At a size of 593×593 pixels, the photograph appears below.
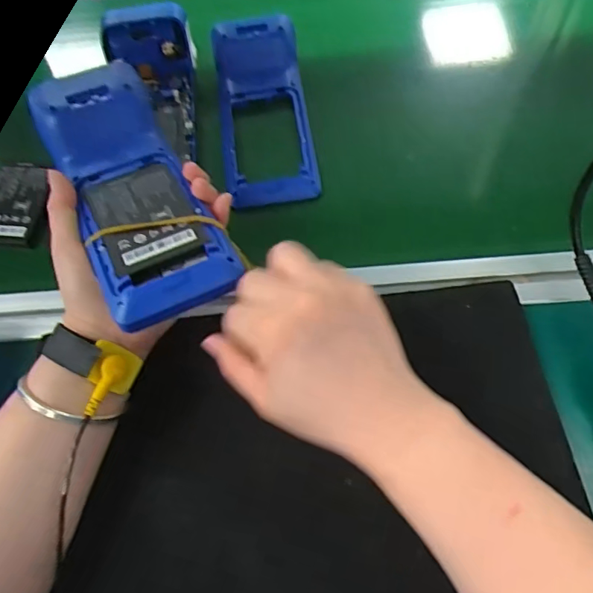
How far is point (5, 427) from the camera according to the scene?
306mm

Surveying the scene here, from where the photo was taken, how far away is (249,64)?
50.2 centimetres

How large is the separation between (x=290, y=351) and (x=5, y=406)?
7.19 inches

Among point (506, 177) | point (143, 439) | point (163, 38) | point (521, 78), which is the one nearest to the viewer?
point (143, 439)

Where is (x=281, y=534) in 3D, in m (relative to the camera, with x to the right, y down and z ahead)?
(-0.009, 0.148, 0.320)

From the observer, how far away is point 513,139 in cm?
81.4

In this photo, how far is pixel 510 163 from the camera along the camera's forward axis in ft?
2.764

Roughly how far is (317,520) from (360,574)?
3.9 cm

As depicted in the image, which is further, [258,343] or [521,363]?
[521,363]

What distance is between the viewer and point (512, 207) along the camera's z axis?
2.884 feet

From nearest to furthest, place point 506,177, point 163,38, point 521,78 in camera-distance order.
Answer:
point 163,38 < point 521,78 < point 506,177

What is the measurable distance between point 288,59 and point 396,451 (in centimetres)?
40.7

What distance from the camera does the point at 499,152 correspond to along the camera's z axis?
829 mm

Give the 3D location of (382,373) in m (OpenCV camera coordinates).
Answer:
(0.043, 0.038, 0.255)

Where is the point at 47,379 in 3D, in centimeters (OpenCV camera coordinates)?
(-15.8, 5.3, 32.7)

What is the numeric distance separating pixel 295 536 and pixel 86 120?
31.8cm

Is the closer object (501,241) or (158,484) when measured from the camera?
(158,484)

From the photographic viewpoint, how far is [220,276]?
30.8 cm

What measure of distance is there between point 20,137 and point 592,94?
29.34 inches

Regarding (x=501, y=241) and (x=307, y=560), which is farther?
(x=501, y=241)

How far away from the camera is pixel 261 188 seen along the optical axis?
44.3 centimetres

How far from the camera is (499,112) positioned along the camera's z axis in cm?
78.4

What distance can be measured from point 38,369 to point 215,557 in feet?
0.523
